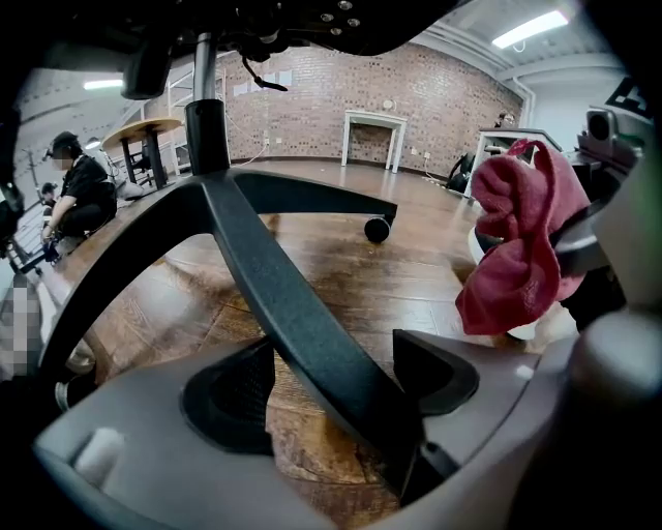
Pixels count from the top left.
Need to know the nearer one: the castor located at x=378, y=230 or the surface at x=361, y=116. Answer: The castor located at x=378, y=230.
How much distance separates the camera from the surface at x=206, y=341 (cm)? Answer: Approx. 16 centimeters.
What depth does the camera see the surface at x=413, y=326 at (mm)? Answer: Approx. 201 millimeters.
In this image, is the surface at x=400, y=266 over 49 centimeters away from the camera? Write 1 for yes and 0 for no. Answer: 0
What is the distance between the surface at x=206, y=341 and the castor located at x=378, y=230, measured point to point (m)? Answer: Approx. 0.38 meters.
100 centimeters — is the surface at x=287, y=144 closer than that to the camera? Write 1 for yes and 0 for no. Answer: 0
